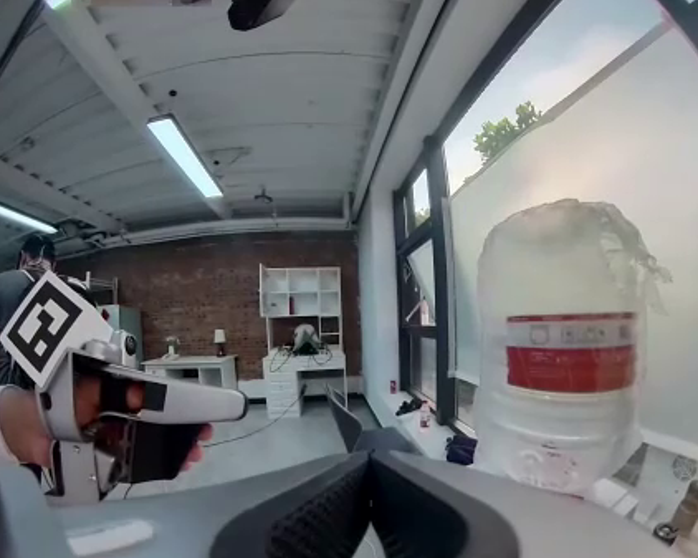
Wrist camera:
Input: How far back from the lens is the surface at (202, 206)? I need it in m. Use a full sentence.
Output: In camera coordinates, the surface at (202, 206) has a depth of 3.31 meters.
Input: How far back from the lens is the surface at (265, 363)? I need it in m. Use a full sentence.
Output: In camera coordinates, the surface at (265, 363) has a depth of 2.80 meters.
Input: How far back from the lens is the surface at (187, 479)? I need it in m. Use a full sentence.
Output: In camera coordinates, the surface at (187, 479) has a depth of 1.34 meters.
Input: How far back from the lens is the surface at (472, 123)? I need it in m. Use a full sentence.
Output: In camera coordinates, the surface at (472, 123) has a depth of 1.43 meters.
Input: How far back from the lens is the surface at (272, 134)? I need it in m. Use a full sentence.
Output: In camera coordinates, the surface at (272, 134) has a depth of 2.24 meters.
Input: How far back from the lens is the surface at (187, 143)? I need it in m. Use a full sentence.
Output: In camera coordinates, the surface at (187, 143) has a depth of 1.71 meters.
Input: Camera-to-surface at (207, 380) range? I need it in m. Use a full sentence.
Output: The surface at (207, 380) appears at a camera distance of 2.82 meters.
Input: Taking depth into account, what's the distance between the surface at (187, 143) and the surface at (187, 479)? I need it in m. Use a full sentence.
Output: In the real scene, the surface at (187, 143) and the surface at (187, 479) are separated by 2.55 meters, point to point.
